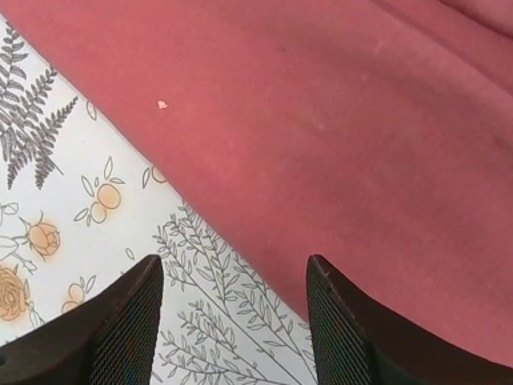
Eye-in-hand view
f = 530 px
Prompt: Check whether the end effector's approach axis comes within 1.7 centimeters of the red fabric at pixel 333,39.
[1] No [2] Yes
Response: [1] No

